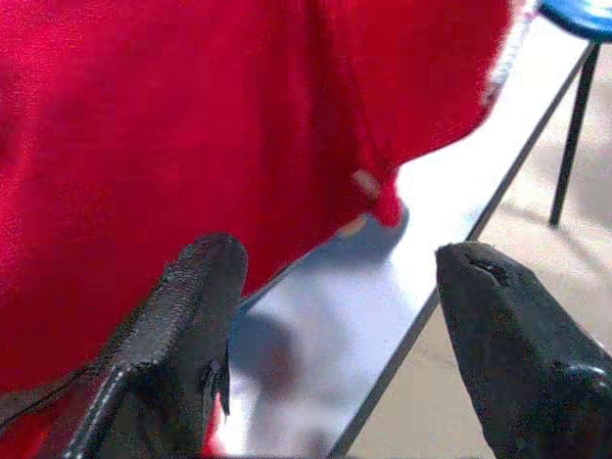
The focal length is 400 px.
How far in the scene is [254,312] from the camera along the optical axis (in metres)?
0.22

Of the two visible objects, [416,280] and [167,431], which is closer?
[167,431]

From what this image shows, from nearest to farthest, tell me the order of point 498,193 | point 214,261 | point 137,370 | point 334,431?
point 137,370
point 214,261
point 334,431
point 498,193

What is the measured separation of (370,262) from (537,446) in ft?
0.56

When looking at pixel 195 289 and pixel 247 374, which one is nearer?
pixel 195 289

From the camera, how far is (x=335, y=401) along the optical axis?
18.0cm

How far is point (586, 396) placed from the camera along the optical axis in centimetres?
5.6

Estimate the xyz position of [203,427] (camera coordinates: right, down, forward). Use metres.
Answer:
(-0.019, 0.037, 0.074)

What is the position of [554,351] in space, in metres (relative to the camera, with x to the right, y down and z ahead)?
(0.039, 0.019, 0.062)

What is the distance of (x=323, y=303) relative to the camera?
0.22m

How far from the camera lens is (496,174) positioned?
0.876ft

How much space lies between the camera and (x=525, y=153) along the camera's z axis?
291mm

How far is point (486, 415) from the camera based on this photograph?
7.7cm

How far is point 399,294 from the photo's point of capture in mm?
213

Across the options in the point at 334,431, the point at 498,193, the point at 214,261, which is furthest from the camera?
the point at 498,193

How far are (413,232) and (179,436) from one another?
200 millimetres

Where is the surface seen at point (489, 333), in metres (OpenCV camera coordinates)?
(0.035, 0.020, 0.076)

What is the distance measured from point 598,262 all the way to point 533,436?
3.728 ft

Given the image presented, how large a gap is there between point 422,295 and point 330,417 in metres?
0.08

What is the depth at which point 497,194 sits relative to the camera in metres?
0.26

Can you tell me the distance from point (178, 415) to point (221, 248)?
35mm

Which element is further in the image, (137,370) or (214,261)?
(214,261)

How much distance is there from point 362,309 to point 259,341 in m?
0.06
